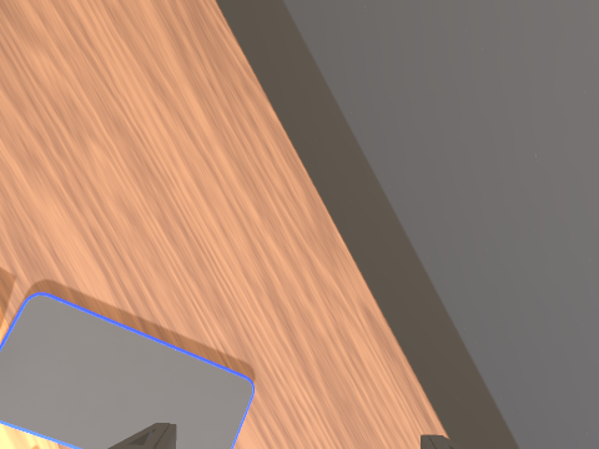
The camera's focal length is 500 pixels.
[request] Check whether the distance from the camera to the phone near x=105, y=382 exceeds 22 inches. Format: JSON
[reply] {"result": false}
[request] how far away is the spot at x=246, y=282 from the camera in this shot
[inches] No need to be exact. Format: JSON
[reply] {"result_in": 14}
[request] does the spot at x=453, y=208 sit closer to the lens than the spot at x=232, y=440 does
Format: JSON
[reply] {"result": false}
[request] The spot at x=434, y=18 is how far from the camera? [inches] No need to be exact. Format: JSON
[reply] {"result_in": 18}
